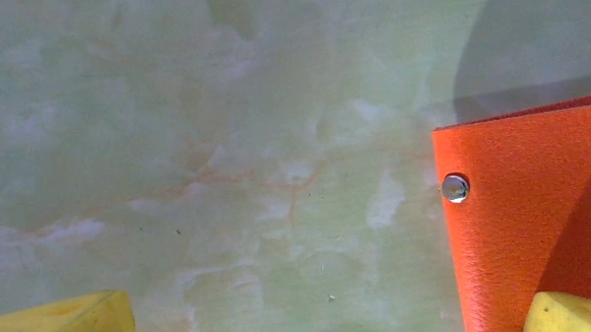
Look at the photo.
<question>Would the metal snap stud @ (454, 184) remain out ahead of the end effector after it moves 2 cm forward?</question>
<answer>no</answer>
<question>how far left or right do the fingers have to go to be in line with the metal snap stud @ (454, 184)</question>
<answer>It's 3 cm to the right.</answer>
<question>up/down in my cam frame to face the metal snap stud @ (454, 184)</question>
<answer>Shift up, then it points at the metal snap stud @ (454, 184).</answer>
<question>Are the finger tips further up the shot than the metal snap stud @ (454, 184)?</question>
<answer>No.</answer>
